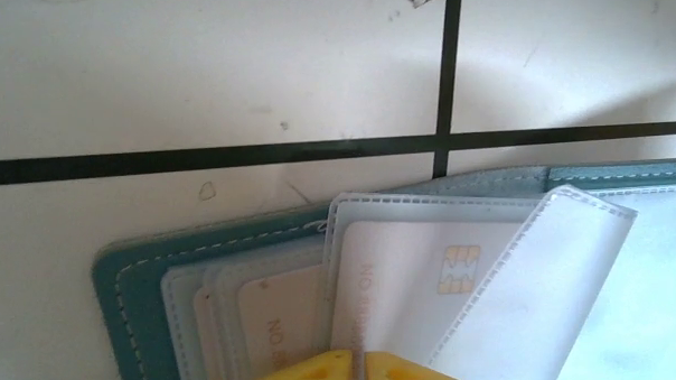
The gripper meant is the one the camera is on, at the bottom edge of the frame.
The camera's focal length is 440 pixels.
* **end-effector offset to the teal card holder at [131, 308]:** 0.042 meters left / 0.021 meters up / 0.005 meters back
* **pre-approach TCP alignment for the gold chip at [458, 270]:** 0.023 meters right / 0.015 meters up
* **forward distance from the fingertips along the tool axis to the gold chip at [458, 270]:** 0.016 meters
